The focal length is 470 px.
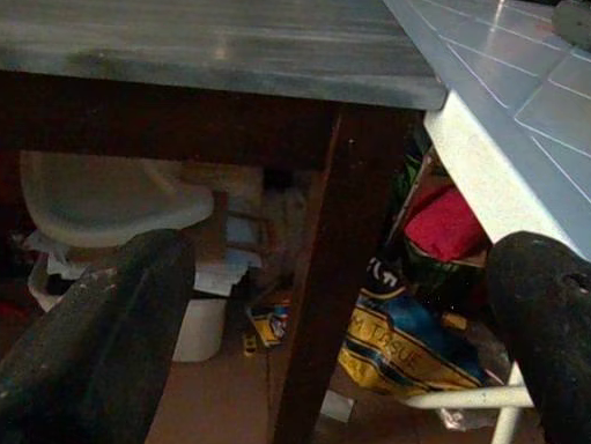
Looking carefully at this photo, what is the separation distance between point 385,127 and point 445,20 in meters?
0.195

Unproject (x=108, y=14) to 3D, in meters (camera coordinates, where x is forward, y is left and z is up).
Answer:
(0.350, 0.137, 0.152)

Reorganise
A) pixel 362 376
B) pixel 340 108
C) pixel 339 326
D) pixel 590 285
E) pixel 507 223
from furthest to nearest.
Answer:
pixel 362 376 > pixel 339 326 > pixel 340 108 > pixel 507 223 > pixel 590 285

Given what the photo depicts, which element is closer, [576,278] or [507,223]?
[576,278]

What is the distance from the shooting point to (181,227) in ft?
2.598

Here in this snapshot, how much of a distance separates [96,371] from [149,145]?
30.4cm

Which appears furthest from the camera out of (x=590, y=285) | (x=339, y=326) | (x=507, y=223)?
(x=339, y=326)

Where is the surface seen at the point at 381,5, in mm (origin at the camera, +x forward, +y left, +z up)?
(477, -87, 221)

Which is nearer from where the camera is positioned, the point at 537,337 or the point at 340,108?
the point at 537,337

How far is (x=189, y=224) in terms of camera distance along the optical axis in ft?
2.628

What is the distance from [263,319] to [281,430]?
0.245 m

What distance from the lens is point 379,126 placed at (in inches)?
13.57

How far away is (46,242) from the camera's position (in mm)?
724

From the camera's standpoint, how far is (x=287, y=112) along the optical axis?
33.6 centimetres

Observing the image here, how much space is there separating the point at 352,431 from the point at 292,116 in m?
0.677

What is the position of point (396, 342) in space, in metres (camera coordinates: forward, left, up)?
(0.817, -0.177, -0.213)

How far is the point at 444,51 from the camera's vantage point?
0.384 metres

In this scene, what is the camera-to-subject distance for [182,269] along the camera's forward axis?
0.306 feet

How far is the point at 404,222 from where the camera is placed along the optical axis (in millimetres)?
917

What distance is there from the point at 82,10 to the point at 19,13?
0.041 m

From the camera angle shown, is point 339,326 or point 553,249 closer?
point 553,249

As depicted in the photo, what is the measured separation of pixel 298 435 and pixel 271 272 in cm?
28.3

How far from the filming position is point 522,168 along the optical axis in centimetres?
24.1
